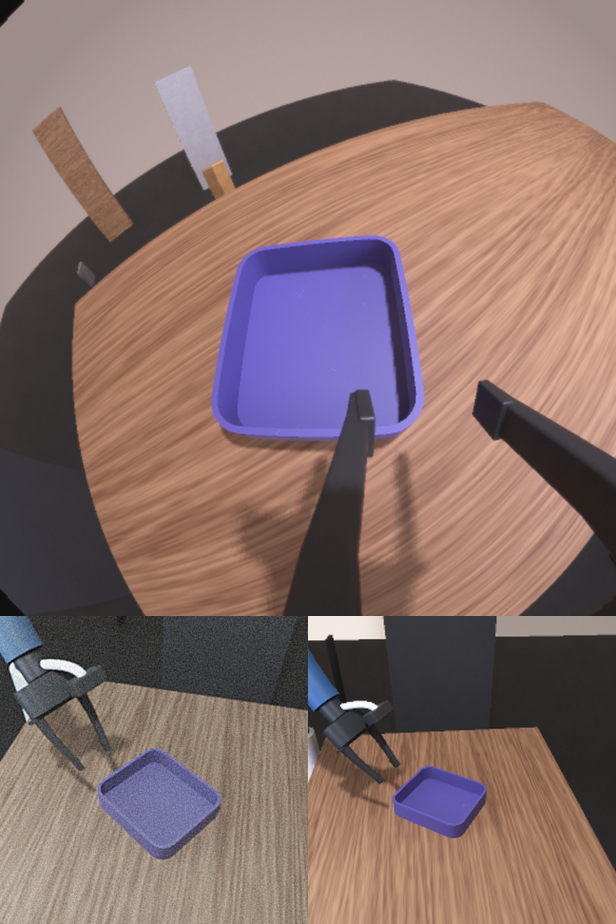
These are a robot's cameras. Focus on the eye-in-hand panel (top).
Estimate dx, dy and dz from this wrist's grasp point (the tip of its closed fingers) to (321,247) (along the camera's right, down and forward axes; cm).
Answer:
(-3.8, -10.7, 16.9)

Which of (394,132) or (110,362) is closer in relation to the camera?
(110,362)

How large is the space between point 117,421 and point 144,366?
7.9cm

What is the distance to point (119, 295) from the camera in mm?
372

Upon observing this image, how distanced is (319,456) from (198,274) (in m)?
0.27

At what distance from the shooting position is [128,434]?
0.24 metres

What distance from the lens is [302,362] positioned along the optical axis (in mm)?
249

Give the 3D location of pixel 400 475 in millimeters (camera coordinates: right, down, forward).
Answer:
(70, 135, 180)

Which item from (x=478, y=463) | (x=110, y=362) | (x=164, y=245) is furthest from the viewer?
(x=164, y=245)

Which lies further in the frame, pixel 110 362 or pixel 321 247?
pixel 110 362

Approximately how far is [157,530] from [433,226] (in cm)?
47.5

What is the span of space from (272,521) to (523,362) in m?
0.27

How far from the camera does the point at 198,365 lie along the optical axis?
274 mm

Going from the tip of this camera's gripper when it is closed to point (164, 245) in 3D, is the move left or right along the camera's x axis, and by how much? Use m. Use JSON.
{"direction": "left", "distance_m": 0.295}

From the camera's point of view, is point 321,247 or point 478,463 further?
point 321,247

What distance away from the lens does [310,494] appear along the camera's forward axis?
18.7cm

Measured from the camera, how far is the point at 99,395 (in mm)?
280

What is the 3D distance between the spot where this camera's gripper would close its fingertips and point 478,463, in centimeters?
13.4

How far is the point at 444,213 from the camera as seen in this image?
32.1 cm

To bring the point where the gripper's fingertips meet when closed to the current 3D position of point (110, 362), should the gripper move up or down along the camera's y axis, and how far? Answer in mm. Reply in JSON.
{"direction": "down", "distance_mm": 30}

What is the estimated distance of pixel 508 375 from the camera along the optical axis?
0.20 meters

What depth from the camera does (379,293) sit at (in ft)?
0.89

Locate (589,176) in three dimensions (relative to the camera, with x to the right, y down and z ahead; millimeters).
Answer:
(637, -311, 325)

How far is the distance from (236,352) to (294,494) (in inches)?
5.47

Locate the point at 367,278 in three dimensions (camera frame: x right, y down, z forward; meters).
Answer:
(0.063, -0.031, 0.284)

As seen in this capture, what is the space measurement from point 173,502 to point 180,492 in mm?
15

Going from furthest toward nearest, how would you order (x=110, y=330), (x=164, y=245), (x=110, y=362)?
(x=164, y=245), (x=110, y=330), (x=110, y=362)
